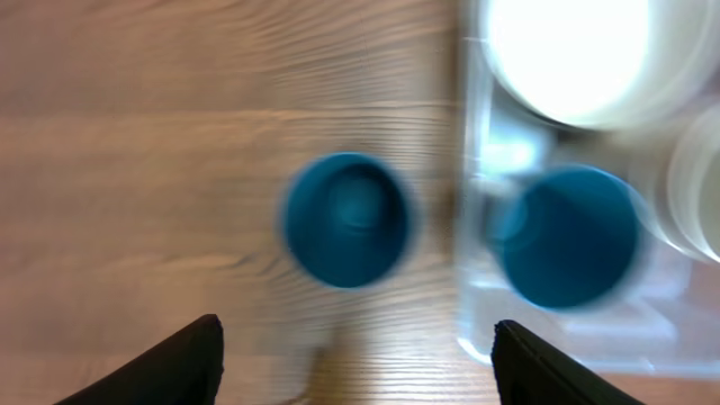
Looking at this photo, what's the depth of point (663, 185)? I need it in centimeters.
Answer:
37 cm or so.
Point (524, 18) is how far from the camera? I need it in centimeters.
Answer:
It's roughly 33 cm from the lens.
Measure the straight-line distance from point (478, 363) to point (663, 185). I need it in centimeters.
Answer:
Close to 27 cm.
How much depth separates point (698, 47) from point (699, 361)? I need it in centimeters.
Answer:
Estimated 11 cm.
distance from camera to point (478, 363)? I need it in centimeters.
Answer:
Approximately 41 cm.
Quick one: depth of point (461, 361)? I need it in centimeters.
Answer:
It's about 41 cm away.
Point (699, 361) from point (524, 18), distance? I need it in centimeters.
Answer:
roughly 41 cm
